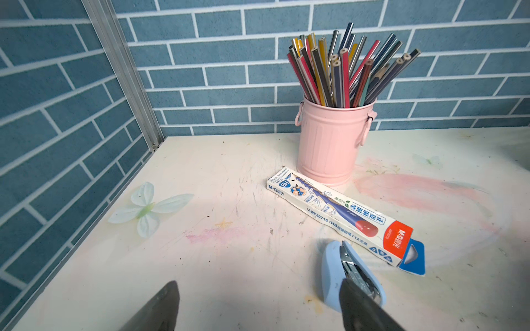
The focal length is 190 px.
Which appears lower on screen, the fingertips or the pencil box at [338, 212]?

In the 2D image, the fingertips appear lower than the pencil box at [338, 212].

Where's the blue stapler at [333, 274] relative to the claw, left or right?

From what I can see, right.

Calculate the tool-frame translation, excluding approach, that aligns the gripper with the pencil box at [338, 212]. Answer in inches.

It's 4.1 inches right and 2.3 inches down.

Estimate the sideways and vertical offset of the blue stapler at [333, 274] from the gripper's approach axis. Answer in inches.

You'd move 2.7 inches right and 2.7 inches down.

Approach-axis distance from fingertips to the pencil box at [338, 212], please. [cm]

About 13.4 centimeters, forward only.

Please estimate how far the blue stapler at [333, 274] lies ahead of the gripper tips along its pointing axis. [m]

Roughly 0.055 meters ahead of the tips.

